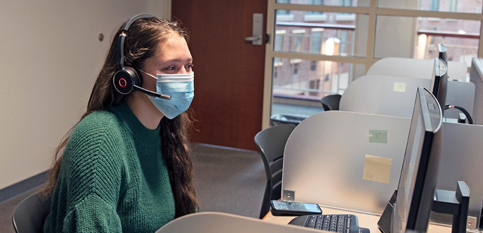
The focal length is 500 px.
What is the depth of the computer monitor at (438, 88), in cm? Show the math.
Edges: (445, 63), (442, 111)
True span ~ 15.5 cm
Span in the image = sqrt((445 - 442)**2 + (111 - 63)**2) = 48 px
Depth = focal length * true span / span in the image = 500 * 15.5 / 48 = 161.5 cm
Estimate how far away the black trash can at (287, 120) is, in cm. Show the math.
Edges: (270, 117), (307, 117)
True span ~ 32.0 cm
Span in the image = 307 - 270 = 37 px
Depth = focal length * true span / span in the image = 500 * 32.0 / 37 = 432.4 cm
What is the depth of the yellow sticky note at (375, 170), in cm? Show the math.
Edges: (363, 166), (390, 171)
True span ~ 9.2 cm
Span in the image = sqrt((390 - 363)**2 + (171 - 166)**2) = 27 px
Depth = focal length * true span / span in the image = 500 * 9.2 / 27 = 170.4 cm
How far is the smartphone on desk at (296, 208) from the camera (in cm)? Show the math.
Edges: (270, 207), (320, 208)
True span ~ 16.1 cm
Span in the image = sqrt((320 - 270)**2 + (208 - 207)**2) = 50 px
Depth = focal length * true span / span in the image = 500 * 16.1 / 50 = 161.0 cm
